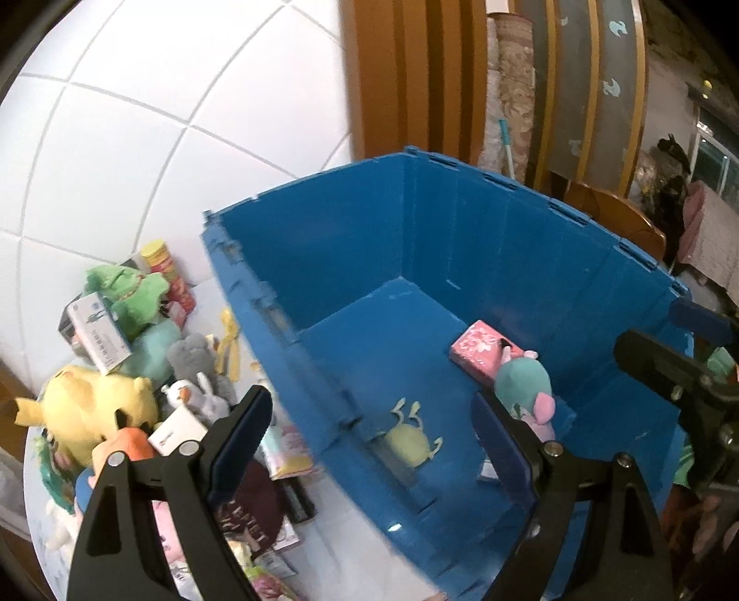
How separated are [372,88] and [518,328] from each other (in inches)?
26.07

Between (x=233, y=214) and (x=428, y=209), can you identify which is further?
(x=428, y=209)

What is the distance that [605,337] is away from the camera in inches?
12.00

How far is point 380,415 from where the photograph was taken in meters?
0.436

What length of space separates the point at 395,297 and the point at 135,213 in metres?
0.699

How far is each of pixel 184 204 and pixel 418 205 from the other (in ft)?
1.921

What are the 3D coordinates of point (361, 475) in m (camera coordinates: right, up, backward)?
(-0.003, -0.080, -0.124)

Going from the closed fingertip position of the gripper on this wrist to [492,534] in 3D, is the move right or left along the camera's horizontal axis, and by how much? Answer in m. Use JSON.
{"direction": "right", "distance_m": 0.168}

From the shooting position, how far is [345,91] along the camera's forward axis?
0.625m

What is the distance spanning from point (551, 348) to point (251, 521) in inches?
20.62

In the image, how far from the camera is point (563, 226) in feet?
1.018

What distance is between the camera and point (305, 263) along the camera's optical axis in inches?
19.36

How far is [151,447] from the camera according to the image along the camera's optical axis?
256mm

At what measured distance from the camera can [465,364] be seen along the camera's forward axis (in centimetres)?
45.9

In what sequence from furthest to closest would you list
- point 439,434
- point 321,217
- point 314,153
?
point 314,153 → point 321,217 → point 439,434

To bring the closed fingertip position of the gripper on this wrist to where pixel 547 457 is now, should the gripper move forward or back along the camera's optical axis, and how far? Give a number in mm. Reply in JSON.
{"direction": "back", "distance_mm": 68}

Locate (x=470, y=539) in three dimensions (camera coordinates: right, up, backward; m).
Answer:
(0.143, -0.317, -0.284)

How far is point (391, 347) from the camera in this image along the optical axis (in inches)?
20.91

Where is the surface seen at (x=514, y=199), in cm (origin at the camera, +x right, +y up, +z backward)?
(21.5, 16.7, -35.5)

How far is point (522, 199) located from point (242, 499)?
1.864ft

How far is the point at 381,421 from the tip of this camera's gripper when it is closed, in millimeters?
330

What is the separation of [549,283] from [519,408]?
0.190 metres

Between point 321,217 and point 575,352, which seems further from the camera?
point 321,217

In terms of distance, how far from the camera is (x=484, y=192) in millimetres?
393

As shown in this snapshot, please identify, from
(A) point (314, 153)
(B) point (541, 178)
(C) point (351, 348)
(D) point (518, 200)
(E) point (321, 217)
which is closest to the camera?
(D) point (518, 200)

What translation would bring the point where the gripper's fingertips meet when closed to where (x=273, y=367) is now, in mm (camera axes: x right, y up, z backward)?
(-62, -1, -45)

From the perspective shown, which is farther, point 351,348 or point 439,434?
point 351,348
